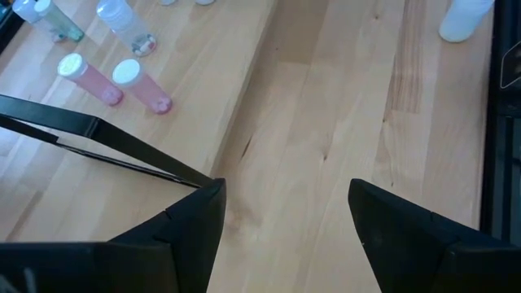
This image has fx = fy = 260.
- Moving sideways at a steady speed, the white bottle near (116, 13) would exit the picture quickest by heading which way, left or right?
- Left.
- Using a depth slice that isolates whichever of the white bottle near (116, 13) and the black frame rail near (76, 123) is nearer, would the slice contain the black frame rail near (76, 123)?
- Yes.
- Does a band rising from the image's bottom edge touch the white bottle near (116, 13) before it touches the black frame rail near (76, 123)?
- No.
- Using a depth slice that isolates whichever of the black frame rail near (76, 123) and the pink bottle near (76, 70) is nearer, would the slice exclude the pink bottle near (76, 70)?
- Yes.
